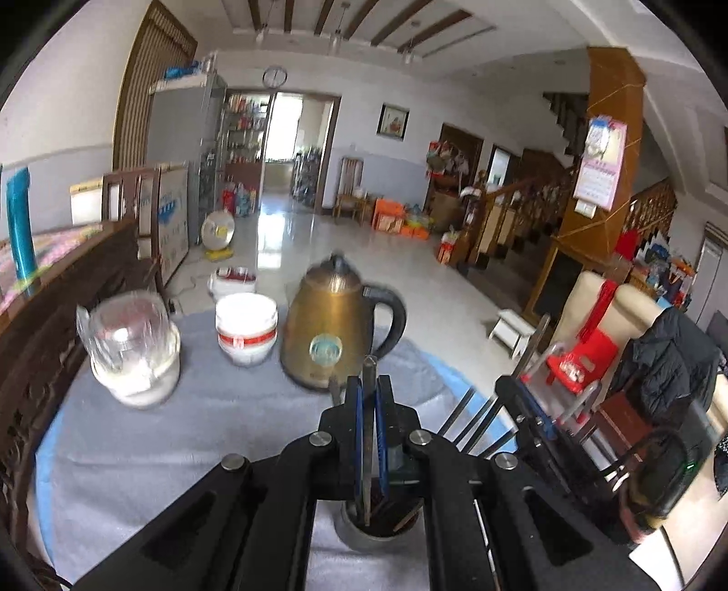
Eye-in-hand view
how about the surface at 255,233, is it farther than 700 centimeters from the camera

no

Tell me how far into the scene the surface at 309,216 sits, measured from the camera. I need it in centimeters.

409.1 centimeters

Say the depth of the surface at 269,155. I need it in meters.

3.807 meters

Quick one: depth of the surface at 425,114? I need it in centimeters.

376.4 centimeters

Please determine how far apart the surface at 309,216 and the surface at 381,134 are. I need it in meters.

1.801 meters

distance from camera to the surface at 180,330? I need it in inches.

21.1 inches

